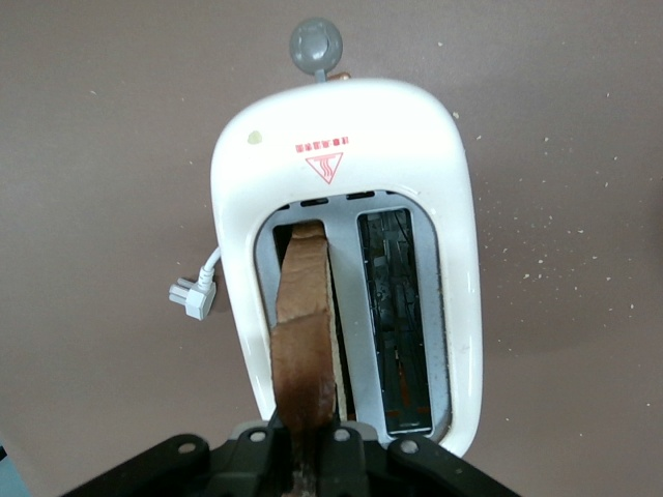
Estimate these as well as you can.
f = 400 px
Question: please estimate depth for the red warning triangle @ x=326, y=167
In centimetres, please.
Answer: approximately 18.2 cm

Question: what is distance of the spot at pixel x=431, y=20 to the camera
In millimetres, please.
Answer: approximately 307 mm

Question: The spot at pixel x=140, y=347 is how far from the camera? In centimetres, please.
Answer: approximately 40.1 cm

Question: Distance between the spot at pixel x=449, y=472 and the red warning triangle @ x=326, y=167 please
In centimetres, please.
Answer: approximately 12.9 cm

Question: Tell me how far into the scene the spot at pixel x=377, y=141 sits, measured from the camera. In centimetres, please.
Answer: approximately 17.9 cm

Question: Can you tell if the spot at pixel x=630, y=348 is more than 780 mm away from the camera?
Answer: no

